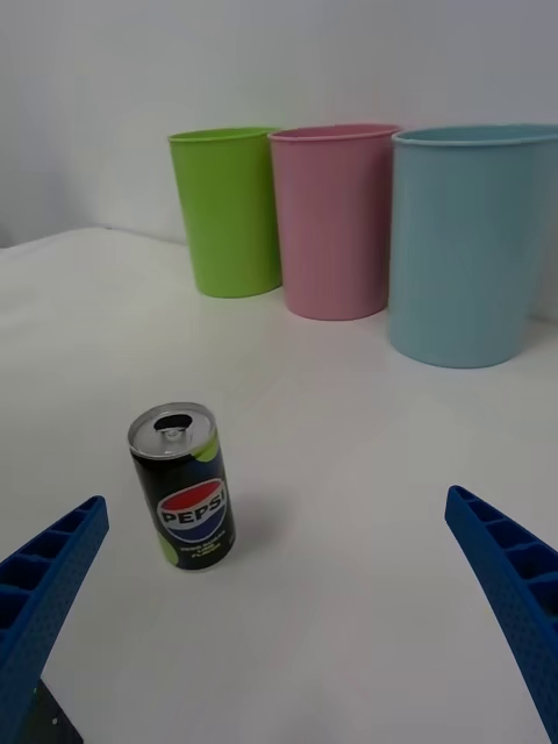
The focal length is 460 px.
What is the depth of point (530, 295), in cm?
46.8
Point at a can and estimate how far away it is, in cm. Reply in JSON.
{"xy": [179, 460], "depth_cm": 25.2}
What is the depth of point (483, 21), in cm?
48.4
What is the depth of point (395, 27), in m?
0.535
